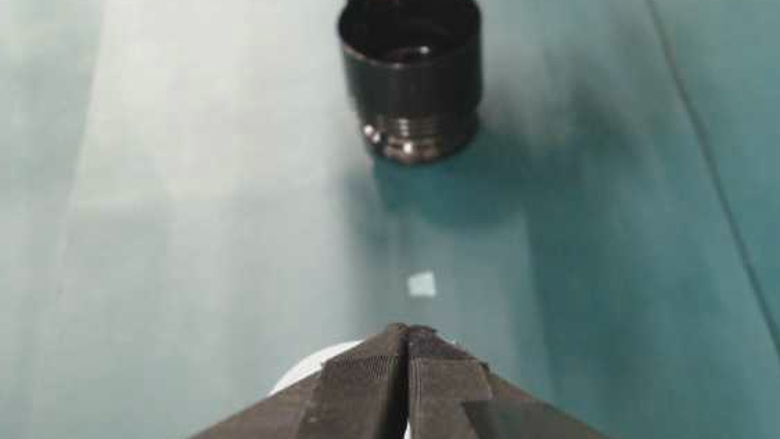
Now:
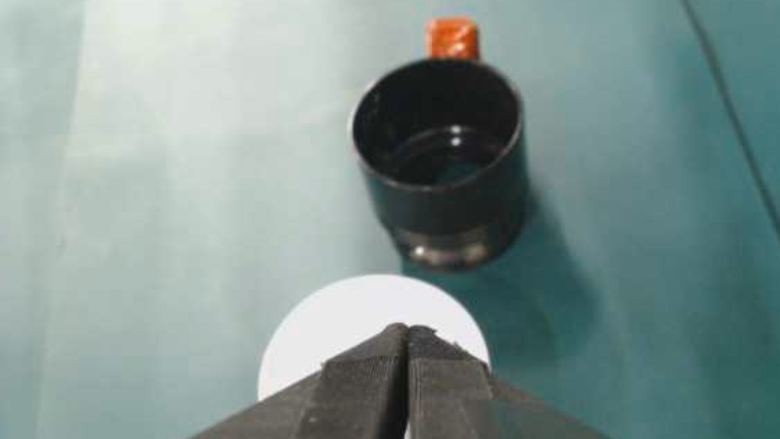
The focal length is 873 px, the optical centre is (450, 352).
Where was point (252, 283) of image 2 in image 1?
[248, 338]
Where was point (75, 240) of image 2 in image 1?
[73, 286]
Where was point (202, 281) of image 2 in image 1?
[198, 334]
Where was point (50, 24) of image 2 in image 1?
[61, 75]
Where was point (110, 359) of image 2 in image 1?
[101, 407]
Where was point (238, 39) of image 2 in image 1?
[245, 100]
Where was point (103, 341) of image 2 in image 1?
[95, 388]
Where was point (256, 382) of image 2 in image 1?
hidden
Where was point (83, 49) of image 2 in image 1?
[92, 101]
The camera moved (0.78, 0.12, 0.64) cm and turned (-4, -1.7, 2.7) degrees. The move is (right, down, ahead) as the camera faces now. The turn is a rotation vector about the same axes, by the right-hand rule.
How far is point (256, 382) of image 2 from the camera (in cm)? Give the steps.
In image 1: hidden, so can't triangulate
Estimated depth ≈ 38.2 cm
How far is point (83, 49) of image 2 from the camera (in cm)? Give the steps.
In image 1: (92, 101)
Lens distortion: small
With the camera's turn undone = (92, 101) rotated by (4, 1.7, -2.7) degrees = (101, 54)
Shift in x = 101 - 83 = 18 px
Pixels from centre = 101 - 450 = -349 px
Depth = (focal length × move right - pixels from centre × move ahead) / shift = (873 × 0.78 - (-349) × 0.64) / 18 = (680.94 - (-223.36)) / 18 = 904.3 / 18 = 50.2 cm
